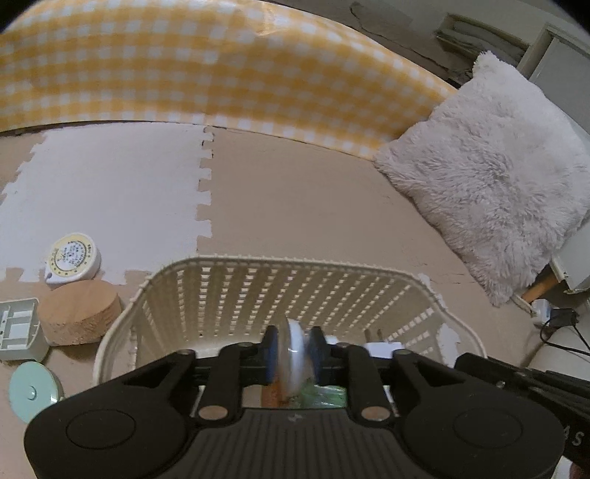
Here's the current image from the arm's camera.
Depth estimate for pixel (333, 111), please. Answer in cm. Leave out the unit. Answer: 40.8
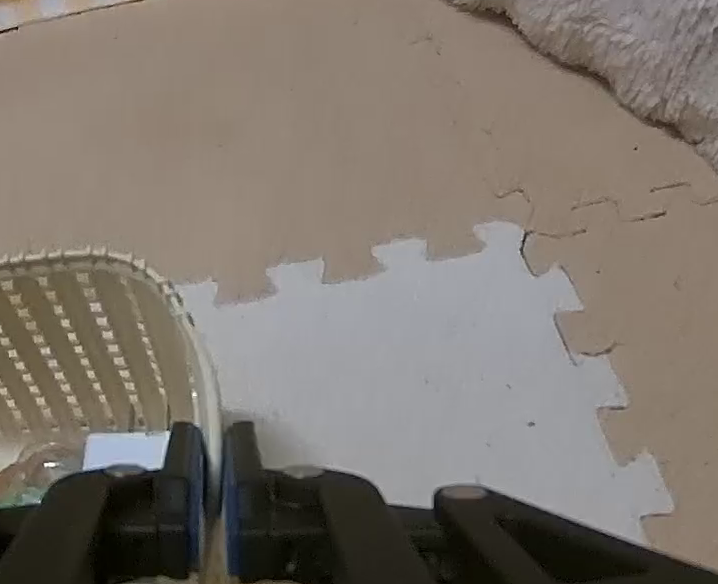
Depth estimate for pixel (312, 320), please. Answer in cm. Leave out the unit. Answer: 31.1
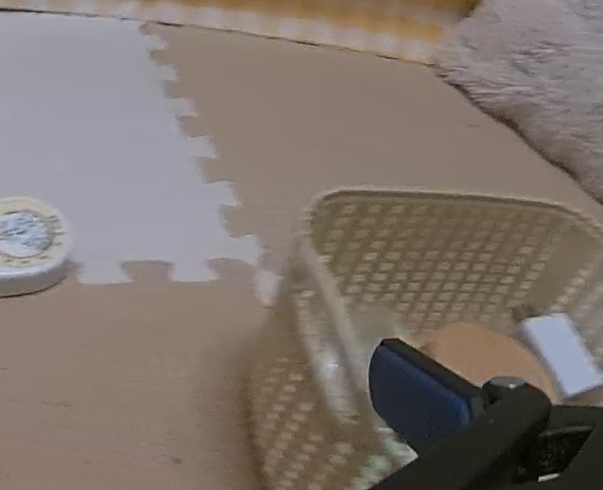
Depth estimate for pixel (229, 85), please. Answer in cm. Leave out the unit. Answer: 48.4
